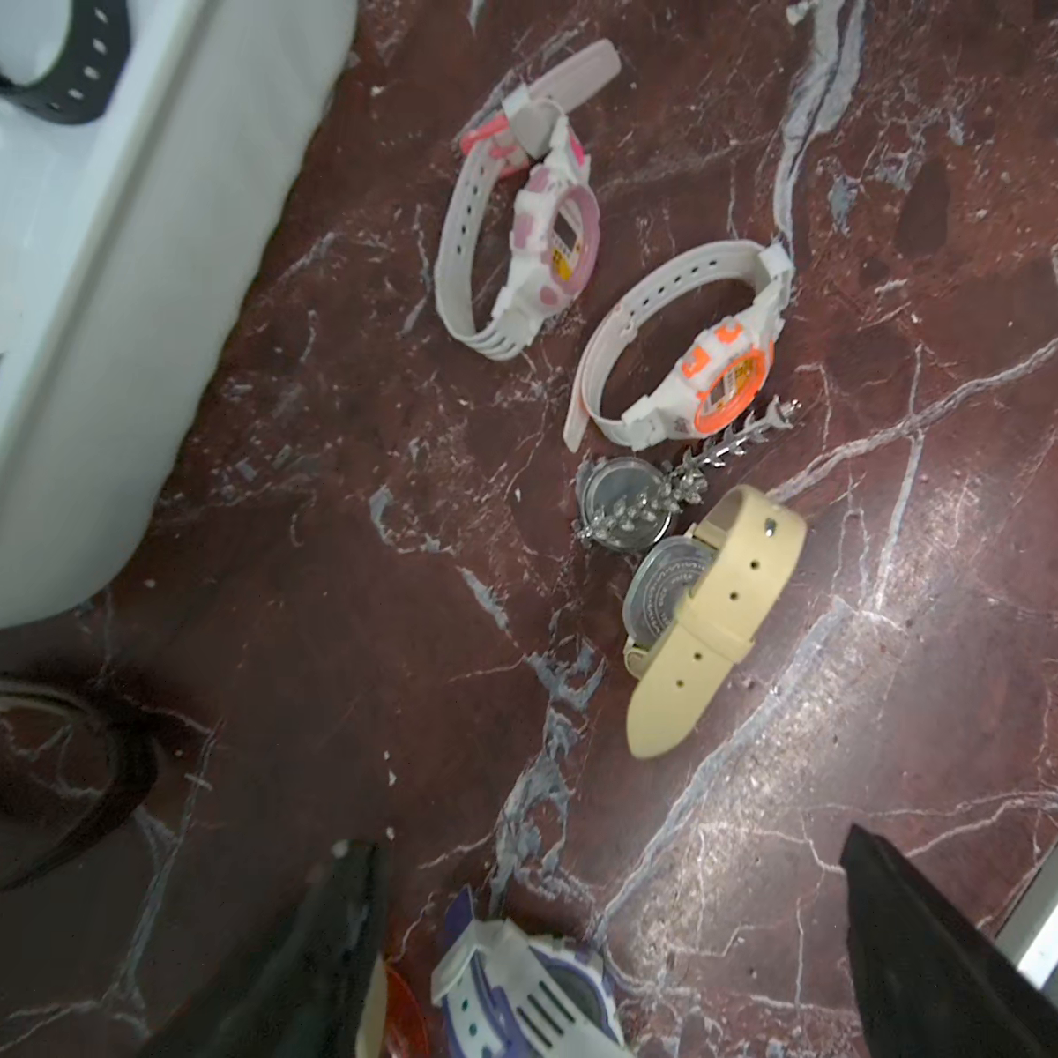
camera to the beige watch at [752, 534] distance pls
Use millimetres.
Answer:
~119 millimetres.
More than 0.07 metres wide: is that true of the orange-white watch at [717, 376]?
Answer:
No.
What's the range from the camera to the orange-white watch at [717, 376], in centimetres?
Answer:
~15.0 centimetres.
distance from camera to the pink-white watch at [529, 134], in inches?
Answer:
~6.7 inches.
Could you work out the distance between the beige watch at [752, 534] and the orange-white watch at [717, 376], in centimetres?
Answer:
~4.8 centimetres.
